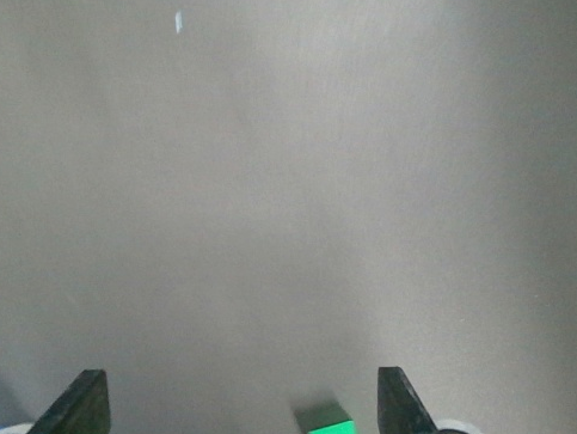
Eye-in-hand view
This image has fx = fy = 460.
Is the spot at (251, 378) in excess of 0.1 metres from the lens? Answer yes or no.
Yes.
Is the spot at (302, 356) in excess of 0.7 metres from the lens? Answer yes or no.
No.
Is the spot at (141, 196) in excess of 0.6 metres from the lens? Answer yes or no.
No.
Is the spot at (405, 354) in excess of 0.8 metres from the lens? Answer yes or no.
No.
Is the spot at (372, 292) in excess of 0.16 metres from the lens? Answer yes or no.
Yes.
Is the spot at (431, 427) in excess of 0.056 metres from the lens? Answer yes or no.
Yes.
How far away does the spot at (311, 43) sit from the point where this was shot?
About 0.318 metres.
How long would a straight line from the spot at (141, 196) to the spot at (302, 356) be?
About 0.169 metres.
